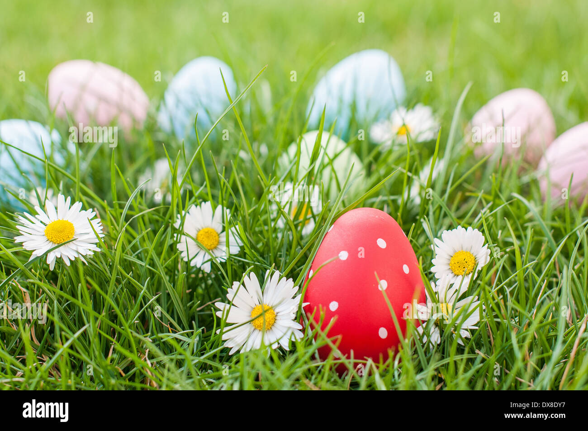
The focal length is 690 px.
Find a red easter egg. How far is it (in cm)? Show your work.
Location: (361, 284)
Endpoints: (343, 370), (372, 208)
Size in the image = sqrt((372 - 343)^2 + (370 - 208)^2) = 165 px
True size: about 5.2 cm
Distance from the camera = focal length * true size / size in the image = 690 * 5.2 / 165 = 21.7 cm
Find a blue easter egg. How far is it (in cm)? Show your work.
Location: (358, 90)
Endpoints: (310, 117), (399, 68)
Size in the image = sqrt((399 - 310)^2 + (117 - 68)^2) = 102 px
True size: about 5.0 cm
Distance from the camera = focal length * true size / size in the image = 690 * 5.0 / 102 = 33.8 cm
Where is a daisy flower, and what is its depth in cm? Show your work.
Location: (60, 231)
Endpoints: (20, 231), (101, 231)
Size in the image = 101 - 20 = 81 px
True size: about 2.6 cm
Distance from the camera = focal length * true size / size in the image = 690 * 2.6 / 81 = 22.1 cm
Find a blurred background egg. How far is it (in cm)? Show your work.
Location: (96, 95)
Endpoints: (49, 81), (147, 109)
Size in the image = sqrt((147 - 49)^2 + (109 - 81)^2) = 102 px
True size: about 5.0 cm
Distance from the camera = focal length * true size / size in the image = 690 * 5.0 / 102 = 33.8 cm
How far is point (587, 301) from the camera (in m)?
0.24
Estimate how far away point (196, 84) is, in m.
0.34
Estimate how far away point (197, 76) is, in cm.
34.5
